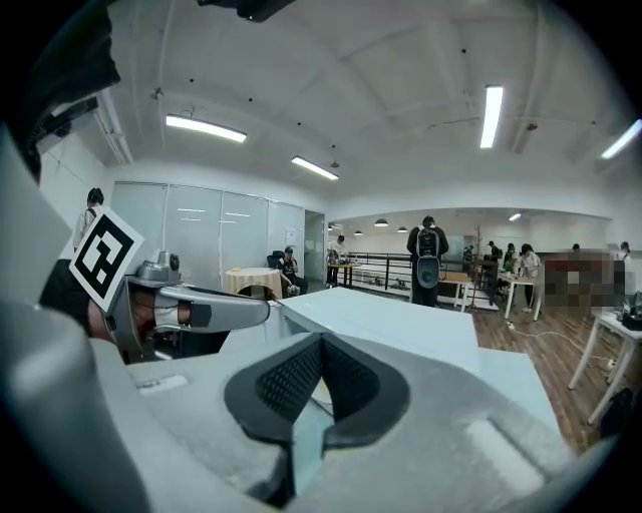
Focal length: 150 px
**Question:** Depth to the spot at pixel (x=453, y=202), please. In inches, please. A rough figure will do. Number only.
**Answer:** 103

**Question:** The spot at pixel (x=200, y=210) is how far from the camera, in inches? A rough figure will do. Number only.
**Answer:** 94

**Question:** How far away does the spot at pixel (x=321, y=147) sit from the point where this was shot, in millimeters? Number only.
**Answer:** 3068

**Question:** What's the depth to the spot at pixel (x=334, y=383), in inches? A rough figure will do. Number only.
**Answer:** 3

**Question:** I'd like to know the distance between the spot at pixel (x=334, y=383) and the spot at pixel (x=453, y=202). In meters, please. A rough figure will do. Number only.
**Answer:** 4.00

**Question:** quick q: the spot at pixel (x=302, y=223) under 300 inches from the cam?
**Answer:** Yep

